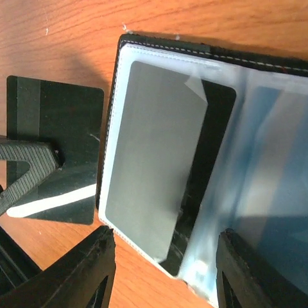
Operator: left or right to line up w/ the dark card at (56,128)?
Robot: Pretty sure it's left.
Operator: How much approach distance remains between the fingertips and the grey card at (153,154) in centimeters? Roughly is fine.
Robot: Close to 3 cm.
Operator: Tool tip moves 10 cm along its heading. Still short of the dark card at (56,128) afterwards? (yes/no)
Robot: no
Operator: In the wrist-mounted camera's picture, how far above or below the tool's aim does the dark card at (56,128) appear in centimeters? Roughly is fine.
Robot: Move 2 cm up.
Operator: Given the wrist camera frame, should the end effector be moved up or down to point directly at the grey card at (153,154)?
Robot: Up, in its own frame.
